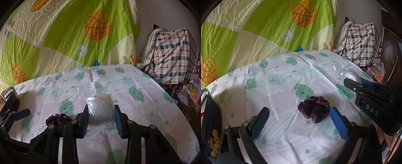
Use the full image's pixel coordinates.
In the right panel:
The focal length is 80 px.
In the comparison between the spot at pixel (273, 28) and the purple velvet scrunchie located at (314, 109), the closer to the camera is the purple velvet scrunchie located at (314, 109).
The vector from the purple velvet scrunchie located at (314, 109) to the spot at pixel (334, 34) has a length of 20.3 inches.
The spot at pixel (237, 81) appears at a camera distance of 8.6 inches.
